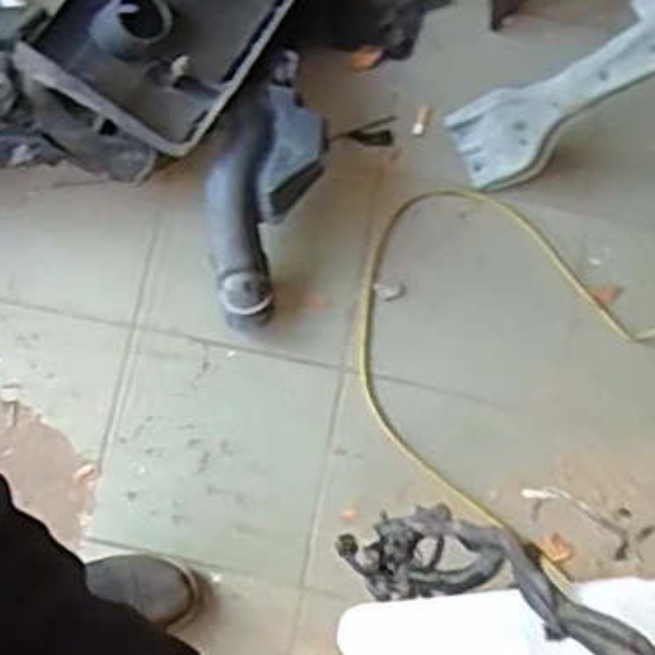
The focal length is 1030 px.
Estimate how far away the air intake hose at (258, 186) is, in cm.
145.1
